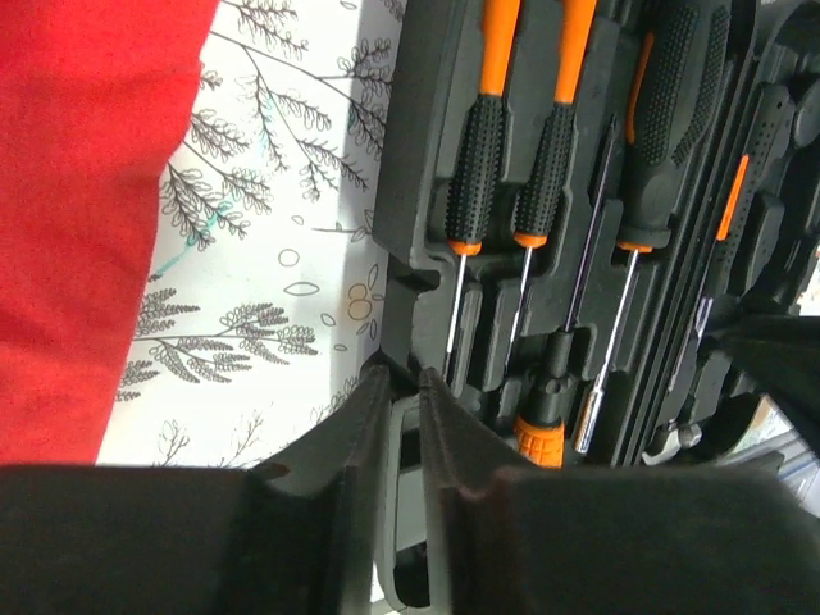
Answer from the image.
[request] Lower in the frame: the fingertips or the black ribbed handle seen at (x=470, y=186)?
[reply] the fingertips
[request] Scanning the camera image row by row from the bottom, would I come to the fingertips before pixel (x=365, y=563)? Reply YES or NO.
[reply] NO
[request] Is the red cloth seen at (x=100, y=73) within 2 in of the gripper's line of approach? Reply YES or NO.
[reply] NO
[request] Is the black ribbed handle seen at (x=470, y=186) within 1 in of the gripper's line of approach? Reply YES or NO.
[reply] NO
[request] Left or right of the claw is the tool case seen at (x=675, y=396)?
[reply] right
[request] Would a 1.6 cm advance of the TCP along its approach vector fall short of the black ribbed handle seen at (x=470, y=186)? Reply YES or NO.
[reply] YES
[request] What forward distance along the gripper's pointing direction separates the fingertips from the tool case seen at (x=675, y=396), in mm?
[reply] 56 mm
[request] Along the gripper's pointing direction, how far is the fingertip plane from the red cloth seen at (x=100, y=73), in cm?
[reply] 1.7 cm
